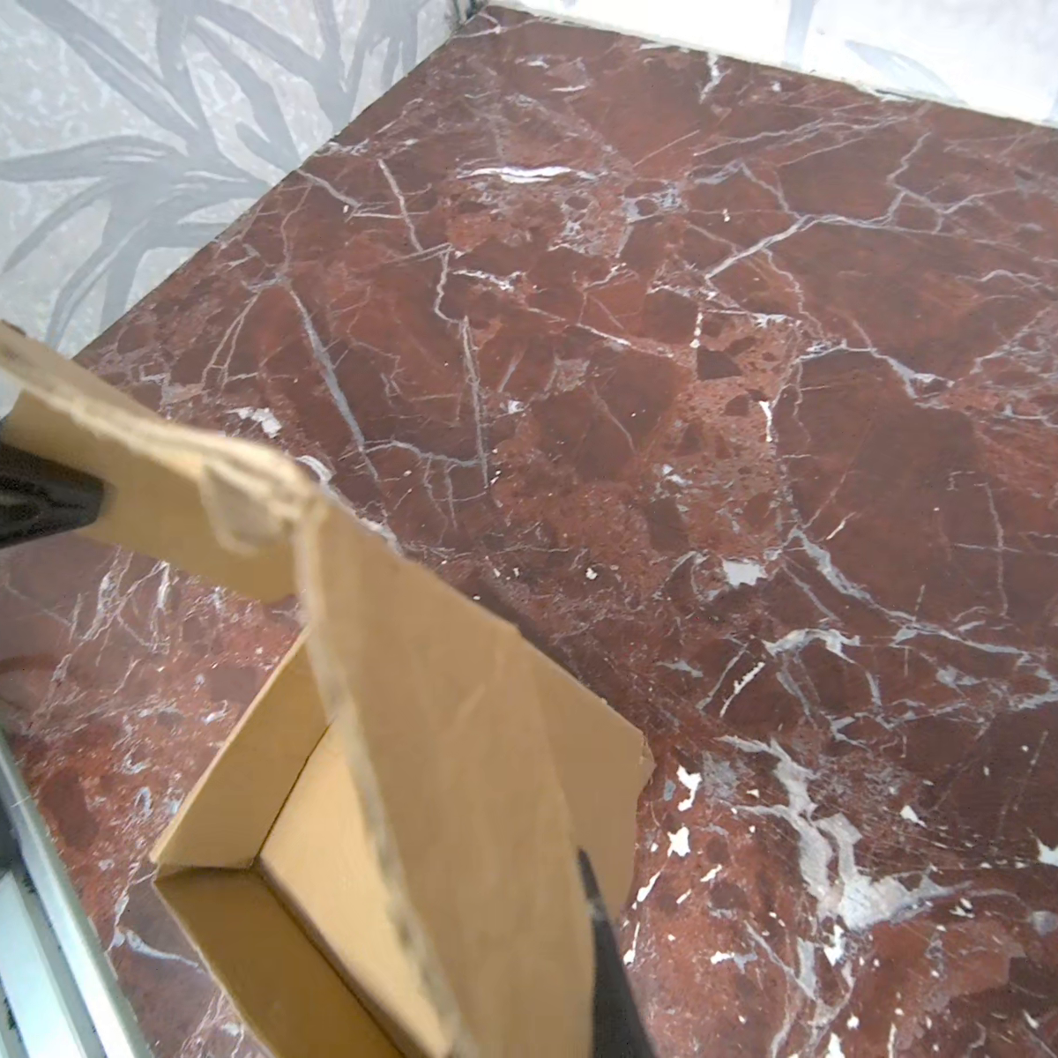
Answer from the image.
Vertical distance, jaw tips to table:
8 in.
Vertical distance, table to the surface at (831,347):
0 in.
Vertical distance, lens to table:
12 in.
